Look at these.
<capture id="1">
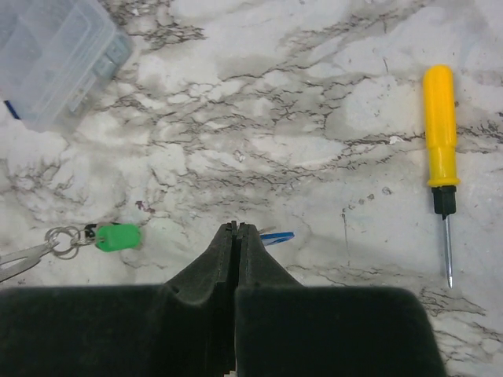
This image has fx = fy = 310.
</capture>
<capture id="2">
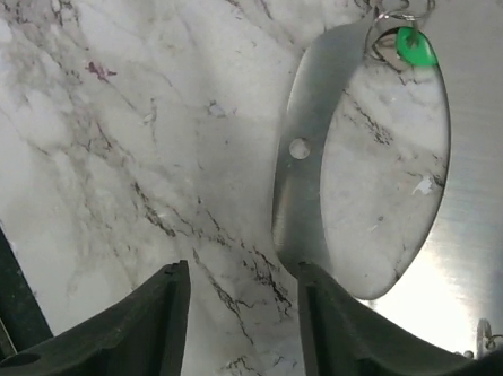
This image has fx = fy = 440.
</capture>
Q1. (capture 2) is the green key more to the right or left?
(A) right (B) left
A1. (A) right

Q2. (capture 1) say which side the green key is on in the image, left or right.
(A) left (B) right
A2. (A) left

